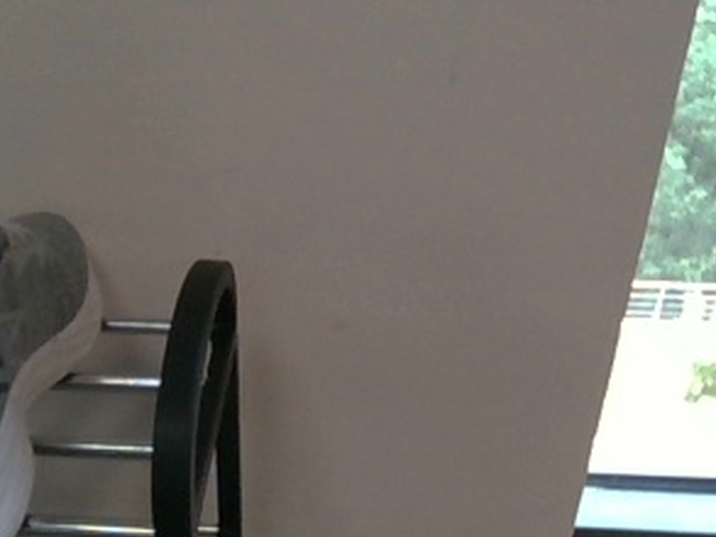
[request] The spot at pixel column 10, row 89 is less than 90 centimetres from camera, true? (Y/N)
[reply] Y
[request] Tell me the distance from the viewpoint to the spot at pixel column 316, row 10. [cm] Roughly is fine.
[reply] 52 centimetres
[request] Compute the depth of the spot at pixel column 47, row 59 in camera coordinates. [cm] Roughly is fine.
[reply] 52 centimetres
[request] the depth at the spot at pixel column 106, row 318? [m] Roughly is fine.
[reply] 0.57 metres
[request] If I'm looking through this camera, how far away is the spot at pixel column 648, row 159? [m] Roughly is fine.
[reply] 0.56 metres
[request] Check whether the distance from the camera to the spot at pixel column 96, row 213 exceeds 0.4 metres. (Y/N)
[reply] Y
